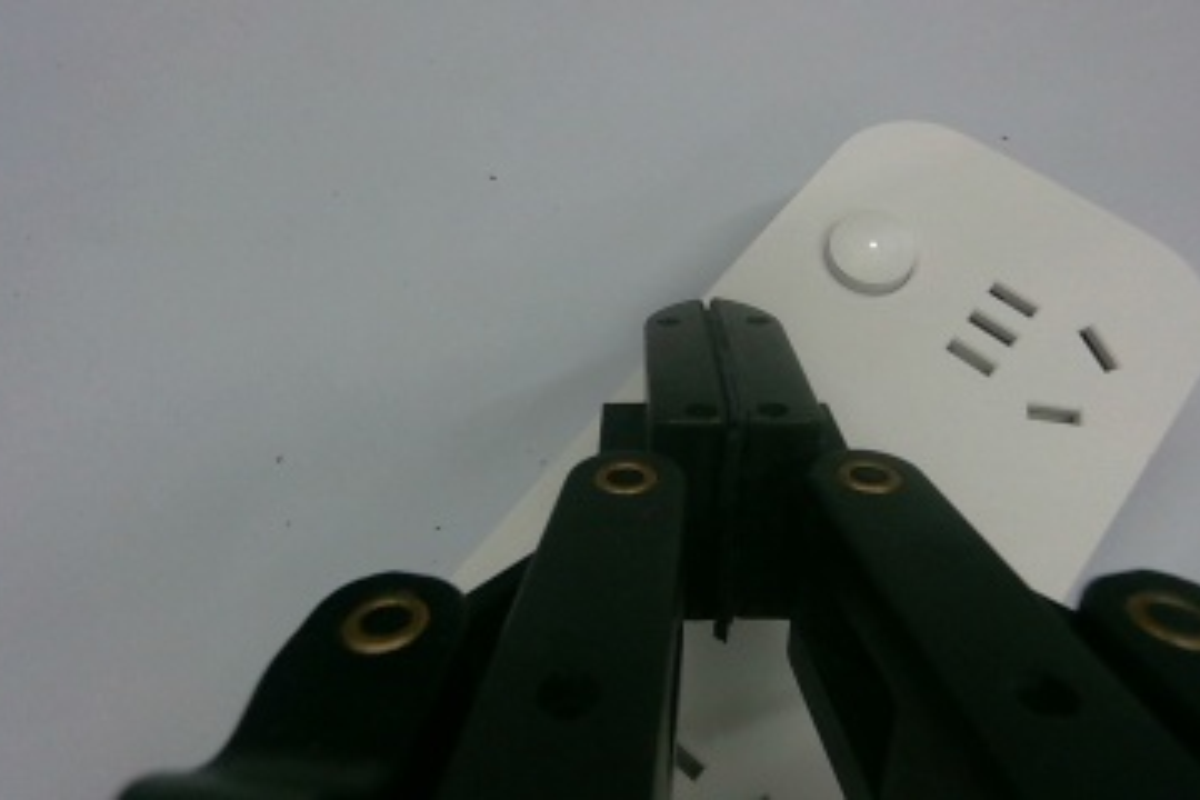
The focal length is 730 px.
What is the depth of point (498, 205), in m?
0.166
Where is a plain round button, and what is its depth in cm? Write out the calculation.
Position in the image: (871, 251)
Edges: (829, 237), (910, 268)
Size in pixels = √((910 - 829)² + (268 - 237)²) = 87 px
Physical size ≈ 1.4 cm
Depth = focal length · physical size / size in pixels = 730 · 1.4 / 87 = 11.7 cm
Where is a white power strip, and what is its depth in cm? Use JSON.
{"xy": [951, 401], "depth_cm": 11.0}
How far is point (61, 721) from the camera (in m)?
0.126
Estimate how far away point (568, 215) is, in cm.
16.4
